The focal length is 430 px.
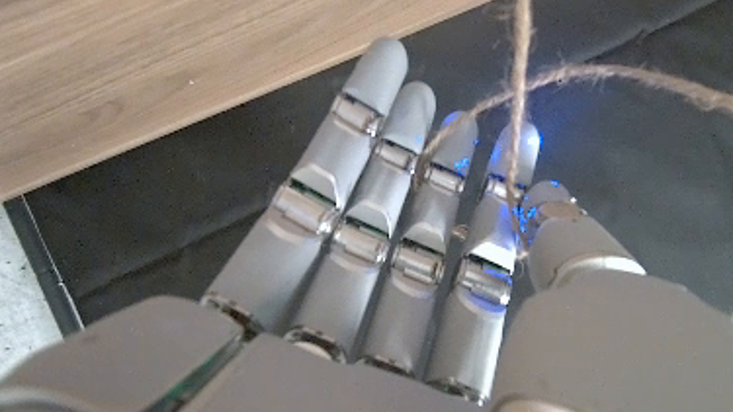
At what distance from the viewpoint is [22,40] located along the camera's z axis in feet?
0.949

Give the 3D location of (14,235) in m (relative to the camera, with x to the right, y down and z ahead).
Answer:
(-0.421, 0.038, 0.574)

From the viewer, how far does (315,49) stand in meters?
0.408

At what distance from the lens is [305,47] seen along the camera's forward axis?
400 millimetres

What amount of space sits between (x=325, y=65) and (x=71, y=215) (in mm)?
326

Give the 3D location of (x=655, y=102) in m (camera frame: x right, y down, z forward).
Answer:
(0.268, -0.088, 0.389)

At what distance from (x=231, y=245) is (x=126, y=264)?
0.413ft

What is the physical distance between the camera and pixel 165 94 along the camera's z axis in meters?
0.398

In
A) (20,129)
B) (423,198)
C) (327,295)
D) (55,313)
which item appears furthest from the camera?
(55,313)

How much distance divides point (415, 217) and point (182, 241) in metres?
0.425

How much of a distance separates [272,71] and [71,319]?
1.187 ft

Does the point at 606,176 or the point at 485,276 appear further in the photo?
the point at 606,176

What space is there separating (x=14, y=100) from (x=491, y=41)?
38.0 cm

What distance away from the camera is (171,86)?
389mm

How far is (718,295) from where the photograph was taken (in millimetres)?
372

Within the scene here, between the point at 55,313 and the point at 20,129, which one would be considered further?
the point at 55,313

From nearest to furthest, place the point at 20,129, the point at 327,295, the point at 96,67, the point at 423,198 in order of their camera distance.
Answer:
the point at 327,295 < the point at 423,198 < the point at 96,67 < the point at 20,129

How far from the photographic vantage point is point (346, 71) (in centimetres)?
45.2

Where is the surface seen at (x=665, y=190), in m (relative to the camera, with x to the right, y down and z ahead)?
(0.281, -0.013, 0.385)

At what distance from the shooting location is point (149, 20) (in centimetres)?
30.6

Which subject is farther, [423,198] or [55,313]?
[55,313]

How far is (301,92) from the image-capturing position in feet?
1.522

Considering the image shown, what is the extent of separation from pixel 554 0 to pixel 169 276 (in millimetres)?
470
